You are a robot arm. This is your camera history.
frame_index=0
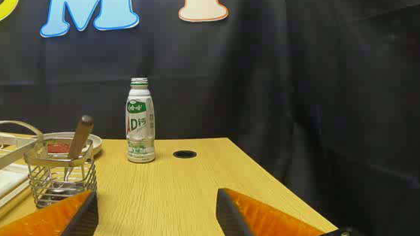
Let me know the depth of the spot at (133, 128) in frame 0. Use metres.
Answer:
approx. 0.490 m
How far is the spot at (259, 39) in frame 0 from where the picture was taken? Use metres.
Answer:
approx. 0.780 m
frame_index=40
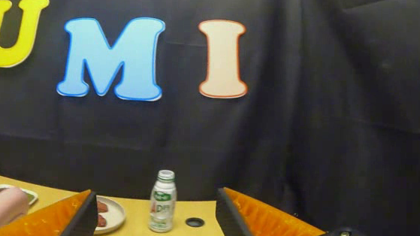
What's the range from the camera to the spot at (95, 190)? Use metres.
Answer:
approx. 0.769 m
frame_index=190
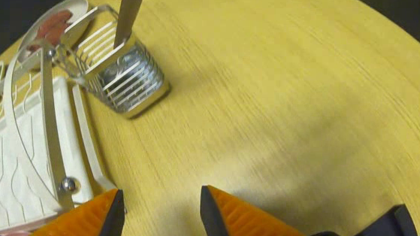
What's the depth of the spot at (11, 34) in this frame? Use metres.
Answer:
approx. 0.509 m
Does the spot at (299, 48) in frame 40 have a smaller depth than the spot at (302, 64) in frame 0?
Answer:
no
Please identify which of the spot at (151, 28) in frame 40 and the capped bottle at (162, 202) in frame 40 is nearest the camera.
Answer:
the capped bottle at (162, 202) in frame 40
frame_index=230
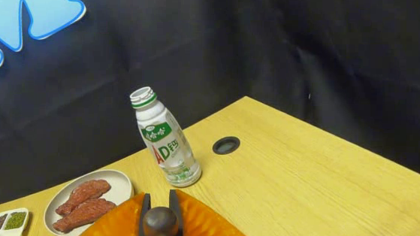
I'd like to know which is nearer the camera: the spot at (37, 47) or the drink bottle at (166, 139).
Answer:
the drink bottle at (166, 139)
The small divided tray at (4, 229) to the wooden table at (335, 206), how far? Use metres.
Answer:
approx. 0.631 m
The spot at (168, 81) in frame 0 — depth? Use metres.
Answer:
approx. 0.752 m
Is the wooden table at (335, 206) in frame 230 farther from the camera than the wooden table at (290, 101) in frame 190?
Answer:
yes
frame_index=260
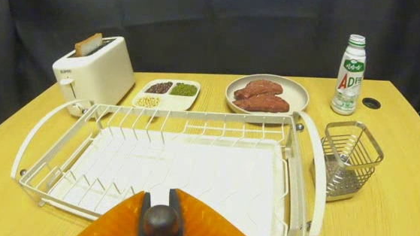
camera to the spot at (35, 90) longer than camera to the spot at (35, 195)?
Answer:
yes
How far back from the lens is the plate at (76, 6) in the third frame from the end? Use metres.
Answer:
approx. 0.434 m
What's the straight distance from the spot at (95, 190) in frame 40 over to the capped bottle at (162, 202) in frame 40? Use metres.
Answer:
approx. 0.372 m
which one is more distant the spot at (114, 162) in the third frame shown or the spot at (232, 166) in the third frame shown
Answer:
the spot at (114, 162) in the third frame shown
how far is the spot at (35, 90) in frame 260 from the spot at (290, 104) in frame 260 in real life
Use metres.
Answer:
approx. 1.111 m
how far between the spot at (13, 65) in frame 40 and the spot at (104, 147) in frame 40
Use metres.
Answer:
approx. 0.484 m
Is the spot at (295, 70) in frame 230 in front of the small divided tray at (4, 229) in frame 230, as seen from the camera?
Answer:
no
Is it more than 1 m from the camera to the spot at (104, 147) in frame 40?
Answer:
no
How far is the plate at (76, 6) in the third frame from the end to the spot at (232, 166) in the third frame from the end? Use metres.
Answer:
approx. 0.505 m
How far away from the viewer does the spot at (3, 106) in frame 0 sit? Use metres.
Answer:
approx. 0.644 m
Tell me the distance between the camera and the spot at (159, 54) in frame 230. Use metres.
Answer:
approx. 0.579 m
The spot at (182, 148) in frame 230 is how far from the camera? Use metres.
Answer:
approx. 0.375 m
